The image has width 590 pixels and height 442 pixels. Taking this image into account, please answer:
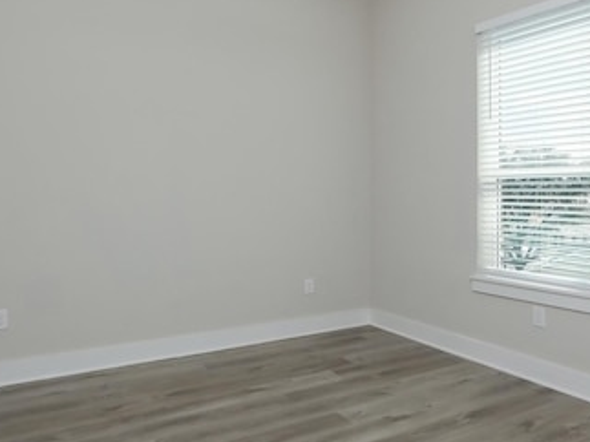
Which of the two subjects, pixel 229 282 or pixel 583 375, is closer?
pixel 583 375

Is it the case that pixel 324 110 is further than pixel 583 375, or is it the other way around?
pixel 324 110

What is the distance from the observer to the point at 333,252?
493cm

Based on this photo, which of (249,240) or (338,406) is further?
(249,240)

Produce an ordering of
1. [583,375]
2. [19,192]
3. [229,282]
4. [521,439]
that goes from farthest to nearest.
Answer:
[229,282] > [19,192] > [583,375] > [521,439]

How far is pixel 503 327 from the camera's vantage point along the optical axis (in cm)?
372

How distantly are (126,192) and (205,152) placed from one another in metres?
0.65

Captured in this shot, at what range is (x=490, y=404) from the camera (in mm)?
3140

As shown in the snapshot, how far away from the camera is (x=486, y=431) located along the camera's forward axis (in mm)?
2787

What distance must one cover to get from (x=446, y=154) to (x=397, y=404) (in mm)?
1961

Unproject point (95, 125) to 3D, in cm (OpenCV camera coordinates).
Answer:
(-135, -67, 395)

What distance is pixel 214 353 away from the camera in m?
4.32

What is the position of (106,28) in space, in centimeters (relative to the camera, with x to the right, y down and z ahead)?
(-130, -135, 395)

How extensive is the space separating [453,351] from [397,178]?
1.53m

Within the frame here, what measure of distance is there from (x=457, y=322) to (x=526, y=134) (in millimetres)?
1500

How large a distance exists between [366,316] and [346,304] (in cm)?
25

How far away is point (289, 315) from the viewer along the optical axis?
473 cm

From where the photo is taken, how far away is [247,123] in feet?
14.7

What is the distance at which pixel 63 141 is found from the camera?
386 centimetres

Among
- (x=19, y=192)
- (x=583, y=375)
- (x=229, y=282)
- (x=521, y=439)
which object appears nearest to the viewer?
(x=521, y=439)

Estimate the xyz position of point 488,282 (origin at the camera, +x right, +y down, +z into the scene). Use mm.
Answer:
(1382, 434, 3829)

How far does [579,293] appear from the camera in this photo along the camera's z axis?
3.18 metres

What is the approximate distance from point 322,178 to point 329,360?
5.25 feet
